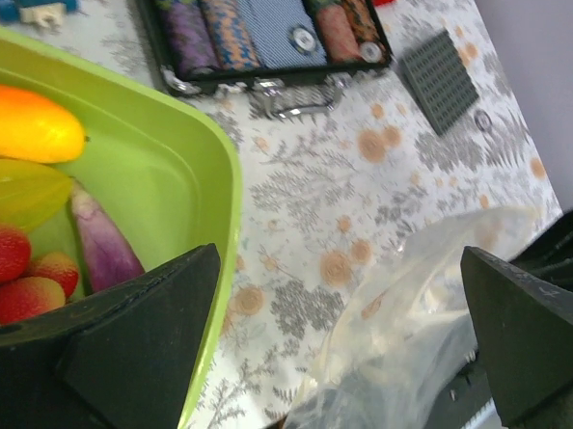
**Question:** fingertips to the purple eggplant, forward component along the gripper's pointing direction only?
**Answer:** Estimated 9.7 cm.

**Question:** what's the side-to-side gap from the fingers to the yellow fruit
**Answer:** Maybe 23.9 cm left.

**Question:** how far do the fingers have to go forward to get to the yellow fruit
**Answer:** The yellow fruit is 14.7 cm ahead.

